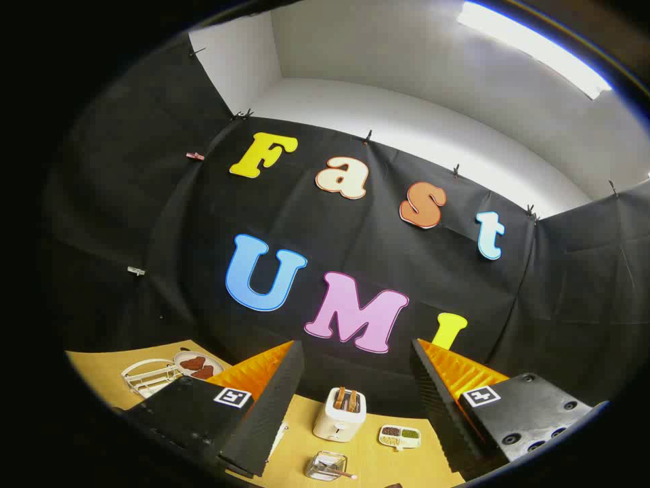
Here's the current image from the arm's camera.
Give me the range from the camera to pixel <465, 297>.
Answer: 0.794 m
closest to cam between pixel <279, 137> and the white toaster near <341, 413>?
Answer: the white toaster near <341, 413>
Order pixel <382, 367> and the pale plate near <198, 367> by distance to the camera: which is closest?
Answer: the pale plate near <198, 367>
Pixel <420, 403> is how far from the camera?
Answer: 0.679 m
